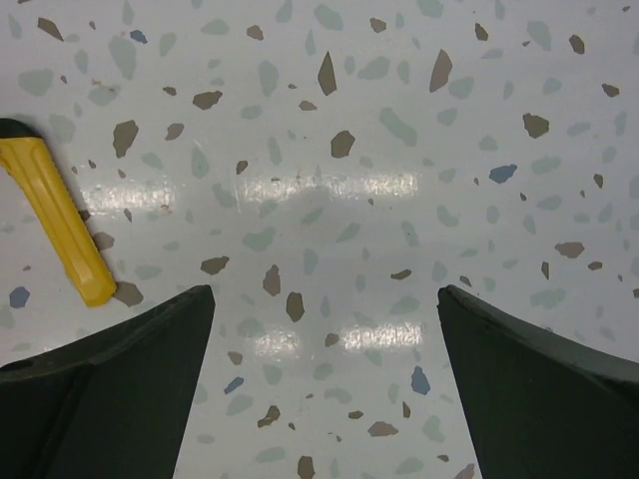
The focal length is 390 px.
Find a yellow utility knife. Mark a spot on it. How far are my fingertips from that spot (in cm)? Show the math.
Where the fingertips would meet: at (323, 293), depth ≈ 14.9 cm
Yellow utility knife: at (60, 215), depth ≈ 24.2 cm
Forward = object depth − fingertip depth = 24.2 − 14.9 = 9.3 cm
Right of the fingertips ≈ -16.5 cm
Down from the fingertips ≈ -3.7 cm
Distance = √(forward² + right² + down²) = √(9.3² + (-16.5)² + (-3.7)²) = 19.3 cm
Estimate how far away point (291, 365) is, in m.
0.272
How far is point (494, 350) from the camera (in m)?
0.100
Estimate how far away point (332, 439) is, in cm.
27.8
